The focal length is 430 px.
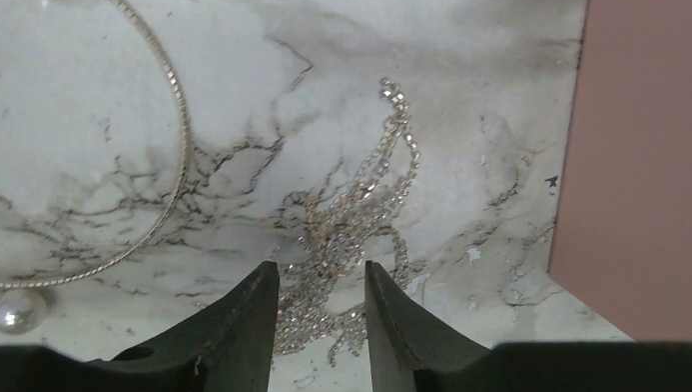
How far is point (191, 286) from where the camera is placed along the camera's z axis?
0.531 feet

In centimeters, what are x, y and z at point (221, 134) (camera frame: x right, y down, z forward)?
(-4.2, -2.1, 14.7)

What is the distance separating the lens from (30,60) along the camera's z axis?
12.6 centimetres

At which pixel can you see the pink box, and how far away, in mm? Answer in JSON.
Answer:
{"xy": [674, 151], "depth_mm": 139}

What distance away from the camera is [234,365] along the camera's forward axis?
7.5 centimetres

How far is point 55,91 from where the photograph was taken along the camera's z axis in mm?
130

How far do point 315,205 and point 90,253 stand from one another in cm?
8.1

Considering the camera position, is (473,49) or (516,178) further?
(516,178)

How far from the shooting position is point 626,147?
0.512 ft

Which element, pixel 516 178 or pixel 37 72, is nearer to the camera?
pixel 37 72

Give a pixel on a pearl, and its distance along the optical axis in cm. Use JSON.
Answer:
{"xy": [15, 312], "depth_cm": 13.9}

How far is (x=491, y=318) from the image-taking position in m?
0.208

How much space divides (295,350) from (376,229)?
0.210 feet

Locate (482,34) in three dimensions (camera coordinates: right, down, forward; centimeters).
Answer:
(4.9, -5.8, 15.9)

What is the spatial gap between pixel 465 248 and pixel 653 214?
0.070 m

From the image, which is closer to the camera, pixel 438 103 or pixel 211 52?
pixel 211 52

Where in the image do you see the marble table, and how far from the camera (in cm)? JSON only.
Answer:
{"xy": [34, 91], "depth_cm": 12.8}

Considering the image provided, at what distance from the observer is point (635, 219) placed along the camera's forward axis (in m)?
0.156

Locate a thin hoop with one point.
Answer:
[184, 121]

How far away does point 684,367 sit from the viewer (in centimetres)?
3.3

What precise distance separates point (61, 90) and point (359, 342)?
0.148 meters
